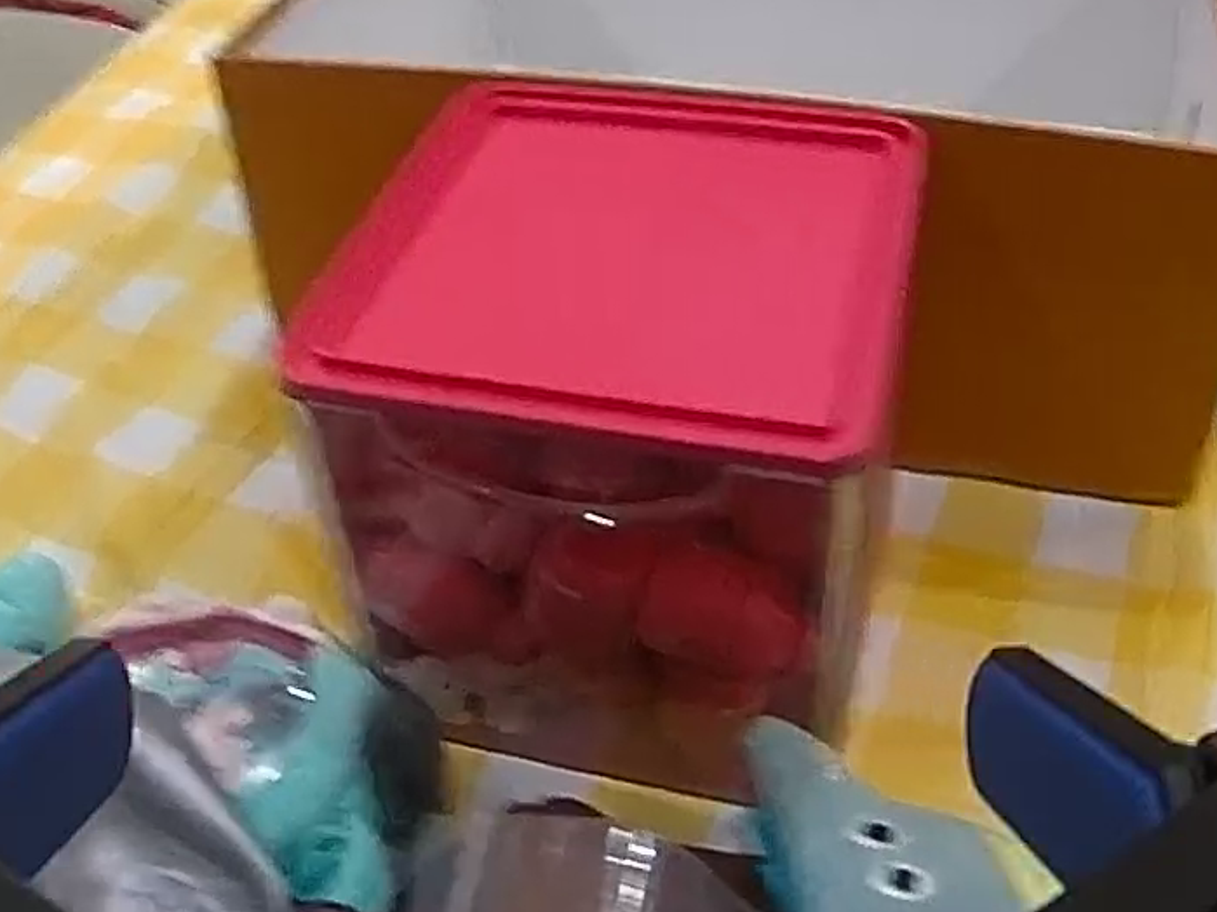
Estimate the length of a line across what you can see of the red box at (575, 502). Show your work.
Actual size: about 16.2 cm
Endpoints: (546, 761), (623, 91)
Size in pixels = sqrt((623 - 546)^2 + (761 - 91)^2) = 674 px
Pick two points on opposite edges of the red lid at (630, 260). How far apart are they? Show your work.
Actual size: about 11.6 cm
Endpoints: (360, 225), (903, 297)
Size in pixels = sqrt((903 - 360)^2 + (297 - 225)^2) = 548 px
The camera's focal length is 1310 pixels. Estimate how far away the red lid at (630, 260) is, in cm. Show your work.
Distance from the camera = focal length * actual size / size in pixels = 1310 * 11.6 / 548 = 27.7 cm
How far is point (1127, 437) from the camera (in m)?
0.336
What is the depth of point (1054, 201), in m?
0.297
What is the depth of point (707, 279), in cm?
26.2
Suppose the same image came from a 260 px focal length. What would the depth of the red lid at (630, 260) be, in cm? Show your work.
Distance from the camera = focal length * actual size / size in pixels = 260 * 11.6 / 548 = 5.5 cm
